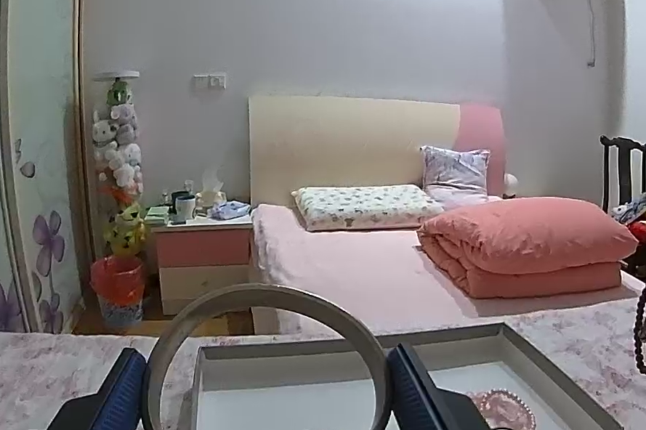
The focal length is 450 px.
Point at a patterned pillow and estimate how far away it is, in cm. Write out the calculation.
Position in the image: (327, 208)
Edges: (298, 209), (441, 205)
Size in pixels = √((441 − 298)² + (209 − 205)²) = 143 px
True size ≈ 66.7 cm
Distance from the camera = focal length × true size / size in pixels = 450 × 66.7 / 143 = 209.9 cm
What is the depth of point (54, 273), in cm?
179.2
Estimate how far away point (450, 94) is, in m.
2.319
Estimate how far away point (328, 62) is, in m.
2.220
